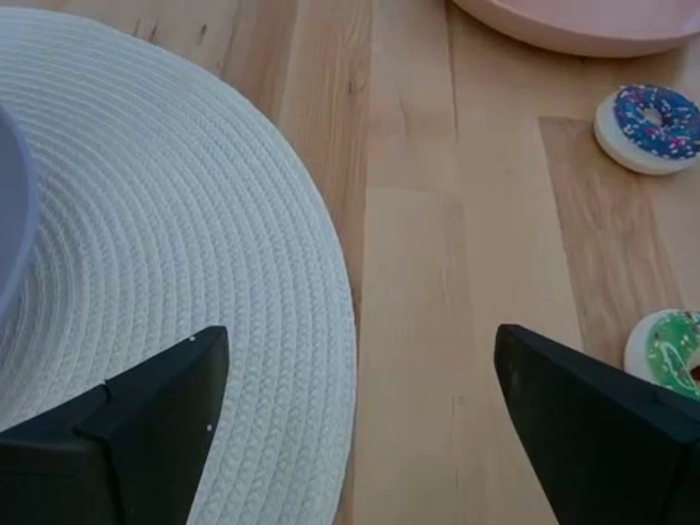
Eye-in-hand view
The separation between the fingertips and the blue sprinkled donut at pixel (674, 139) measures 0.197 meters.
